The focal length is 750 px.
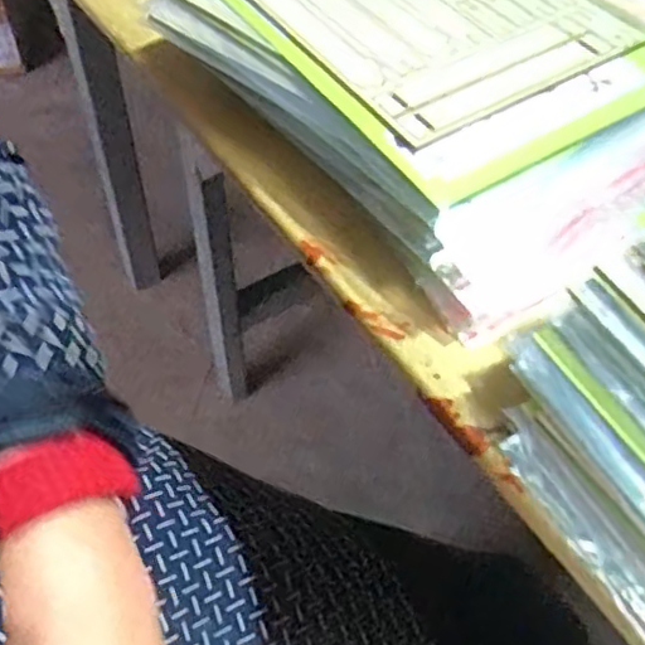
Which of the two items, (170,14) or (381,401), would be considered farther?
(381,401)

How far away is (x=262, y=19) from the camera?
0.344 meters

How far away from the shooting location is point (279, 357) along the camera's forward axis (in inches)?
44.33

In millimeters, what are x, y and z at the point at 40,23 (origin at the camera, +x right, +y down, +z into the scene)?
(-590, -627, 1552)

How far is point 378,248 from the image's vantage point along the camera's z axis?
0.307m

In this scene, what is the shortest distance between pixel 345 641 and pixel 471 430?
0.196 m

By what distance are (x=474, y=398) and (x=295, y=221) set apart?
11.4cm

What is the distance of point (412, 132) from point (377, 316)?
0.074 metres

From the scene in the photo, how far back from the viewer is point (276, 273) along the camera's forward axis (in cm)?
97.3

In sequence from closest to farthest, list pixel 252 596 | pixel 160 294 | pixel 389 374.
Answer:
pixel 252 596 → pixel 389 374 → pixel 160 294

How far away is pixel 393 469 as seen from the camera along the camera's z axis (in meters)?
1.095

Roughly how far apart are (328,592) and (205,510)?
80 mm

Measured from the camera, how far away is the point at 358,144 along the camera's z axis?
0.298 m

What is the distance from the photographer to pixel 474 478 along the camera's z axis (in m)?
1.048

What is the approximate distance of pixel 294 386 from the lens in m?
1.128

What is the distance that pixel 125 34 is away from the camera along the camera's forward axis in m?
0.417

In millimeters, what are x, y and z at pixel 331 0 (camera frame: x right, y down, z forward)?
(5, -155, 353)

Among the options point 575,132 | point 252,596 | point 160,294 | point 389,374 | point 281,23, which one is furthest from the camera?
point 160,294

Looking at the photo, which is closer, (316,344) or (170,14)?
(170,14)

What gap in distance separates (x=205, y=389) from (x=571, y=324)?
3.168 feet

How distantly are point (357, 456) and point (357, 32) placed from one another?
0.842 m

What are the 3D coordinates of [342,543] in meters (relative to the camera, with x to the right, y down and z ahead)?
(0.011, 0.127, 0.441)
